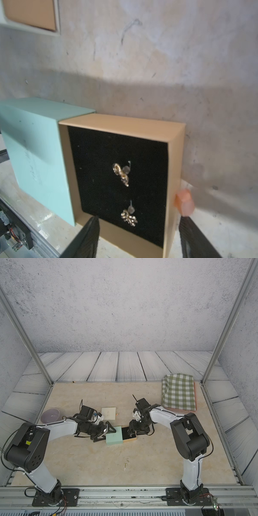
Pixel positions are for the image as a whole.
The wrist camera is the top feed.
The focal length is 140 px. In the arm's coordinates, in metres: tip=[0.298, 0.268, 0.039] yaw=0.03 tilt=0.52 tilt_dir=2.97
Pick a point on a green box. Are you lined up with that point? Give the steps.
Green box: at (34, 144)
Where the gripper would land: (157, 193)
Offset right in the image ≈ -0.089 m
Offset up in the image ≈ 0.036 m
Image right, in the arm's axes = (cos(yaw), sin(yaw)) = (cos(0.03), sin(0.03)) = (1.000, 0.030)
Image up, in the arm's axes = (-sin(yaw), cos(yaw)) = (-0.030, 1.000)
Move = offset right × image right + offset up × image up = -0.089 × (1.000, 0.030) + 0.036 × (-0.030, 1.000) = (-0.090, 0.033) m
Goal = tip + move = (0.298, 0.268) + (-0.090, 0.033) = (0.208, 0.301) m
Length of the move = √((-0.090)² + 0.033²) = 0.096 m
Lined up (within 0.02 m)? 0.096 ≥ 0.02, so no
